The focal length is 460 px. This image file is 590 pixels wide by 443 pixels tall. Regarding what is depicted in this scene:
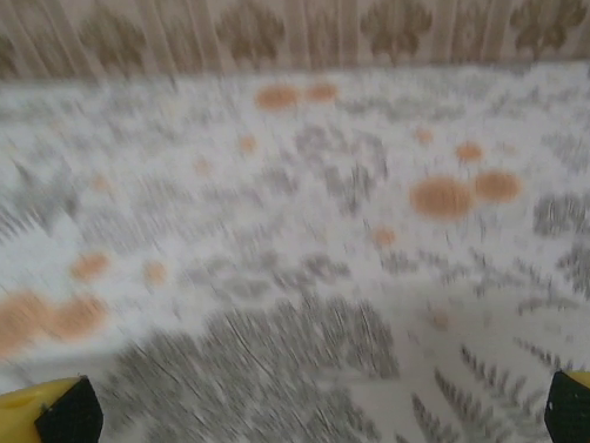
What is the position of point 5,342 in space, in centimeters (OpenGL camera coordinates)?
(-16.7, -7.0, -27.1)

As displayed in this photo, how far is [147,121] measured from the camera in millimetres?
407

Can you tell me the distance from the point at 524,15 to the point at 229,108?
28.7 centimetres

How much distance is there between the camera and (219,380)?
24.1 centimetres

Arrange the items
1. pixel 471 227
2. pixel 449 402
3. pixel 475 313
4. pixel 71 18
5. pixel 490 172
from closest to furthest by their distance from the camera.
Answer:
1. pixel 449 402
2. pixel 475 313
3. pixel 471 227
4. pixel 490 172
5. pixel 71 18

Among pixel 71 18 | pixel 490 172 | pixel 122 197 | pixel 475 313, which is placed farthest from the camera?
pixel 71 18

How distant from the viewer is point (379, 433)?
8.42 inches

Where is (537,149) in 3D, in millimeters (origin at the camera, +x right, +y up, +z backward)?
(181, 54, -332)

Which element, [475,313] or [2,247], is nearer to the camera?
[475,313]

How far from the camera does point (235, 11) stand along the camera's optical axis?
43.6 centimetres

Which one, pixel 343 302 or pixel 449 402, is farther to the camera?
pixel 343 302

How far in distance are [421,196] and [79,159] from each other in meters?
0.272

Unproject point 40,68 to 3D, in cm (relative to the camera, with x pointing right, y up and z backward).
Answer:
(-27.1, 16.3, -50.0)

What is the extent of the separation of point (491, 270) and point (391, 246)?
6.1 centimetres

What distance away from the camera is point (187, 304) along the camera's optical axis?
10.82 inches

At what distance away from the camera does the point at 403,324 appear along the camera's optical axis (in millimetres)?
250

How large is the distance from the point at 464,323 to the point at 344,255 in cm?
8.1

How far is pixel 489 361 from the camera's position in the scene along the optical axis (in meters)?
0.230

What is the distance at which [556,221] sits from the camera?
0.286 metres

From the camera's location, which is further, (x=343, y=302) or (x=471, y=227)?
(x=471, y=227)

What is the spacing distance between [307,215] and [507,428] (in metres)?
0.171

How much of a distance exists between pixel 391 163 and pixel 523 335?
0.153m

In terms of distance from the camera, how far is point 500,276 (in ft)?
0.862
